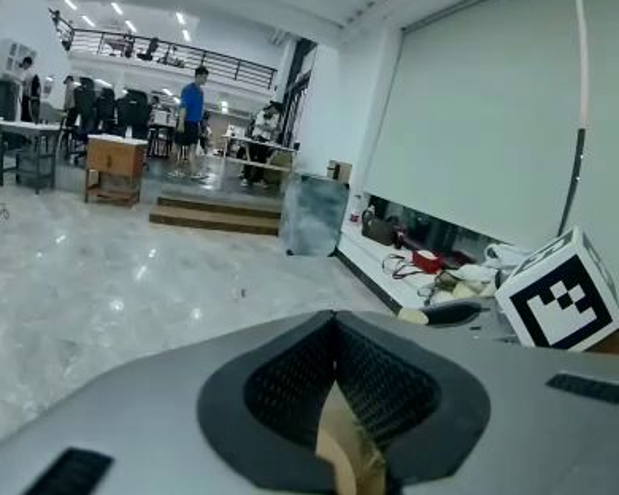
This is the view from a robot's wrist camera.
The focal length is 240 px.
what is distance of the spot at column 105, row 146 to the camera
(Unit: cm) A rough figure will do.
199 cm.
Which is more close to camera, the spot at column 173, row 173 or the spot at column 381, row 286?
The spot at column 381, row 286.
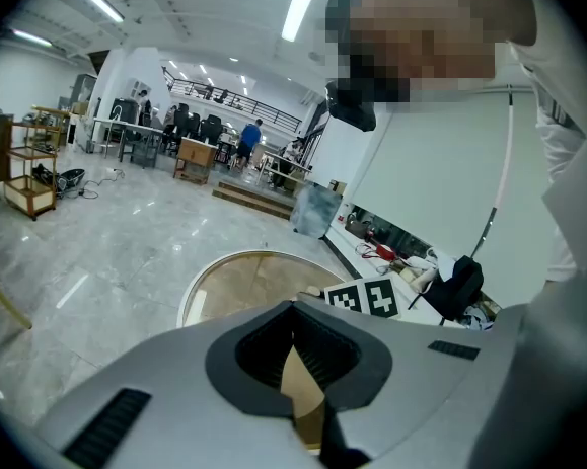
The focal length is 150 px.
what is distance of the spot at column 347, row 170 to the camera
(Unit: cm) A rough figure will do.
233 cm.
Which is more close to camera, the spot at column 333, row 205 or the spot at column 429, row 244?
The spot at column 429, row 244.
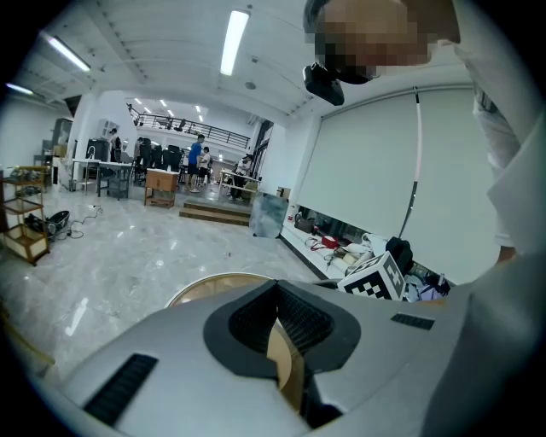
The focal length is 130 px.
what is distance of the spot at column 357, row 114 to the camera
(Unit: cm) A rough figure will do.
140 cm.
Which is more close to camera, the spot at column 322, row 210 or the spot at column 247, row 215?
The spot at column 322, row 210.
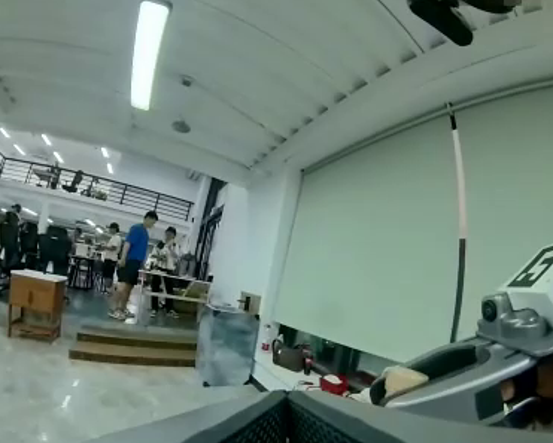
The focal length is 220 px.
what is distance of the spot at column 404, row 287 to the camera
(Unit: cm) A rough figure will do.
132 cm.
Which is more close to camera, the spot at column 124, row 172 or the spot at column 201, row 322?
The spot at column 201, row 322.
